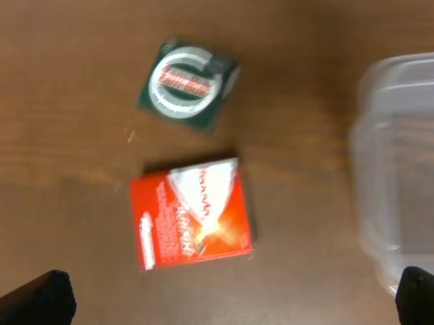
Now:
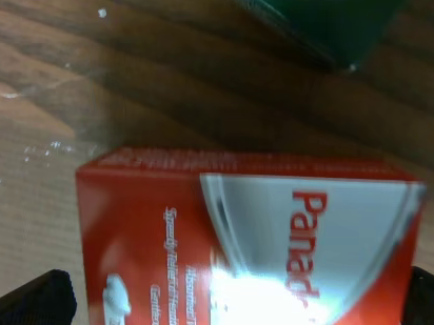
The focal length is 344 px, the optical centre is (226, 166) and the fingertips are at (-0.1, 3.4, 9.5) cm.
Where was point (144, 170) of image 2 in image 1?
[147, 178]
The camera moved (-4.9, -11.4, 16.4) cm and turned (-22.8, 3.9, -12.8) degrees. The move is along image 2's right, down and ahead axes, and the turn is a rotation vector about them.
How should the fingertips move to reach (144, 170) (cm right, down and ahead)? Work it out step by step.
In image 1: (147, 178)
Lens distortion: small
Corrected for the turn = (147, 178) rotated by (22.8, -3.9, 12.8) degrees = (130, 12)
Shift in y = 12 - 170 = -158 px
Pixels from centre = 12 - 166 = -154 px
Depth = (focal length * move down - pixels from centre * move ahead) / shift = (344 * (-11.4) - (-154) * 16.4) / (-158) = (-3921.6 - (-2525.6)) / (-158) = -1396 / (-158) = 8.8 cm
Right of the camera = (x - centre x) * depth / focal length = (144 - 226) * 8.8 / 344 = -2.1 cm
Down from the camera = (y - centre y) * depth / focal length = (170 - 166) * 8.8 / 344 = 0.1 cm
Offset = (right, down, depth) - fingertips = (-2.1, 0.1, 8.8) - (-0.1, 3.4, 9.5) = (-2.0, -3.3, -0.7) cm
Between the fingers? no
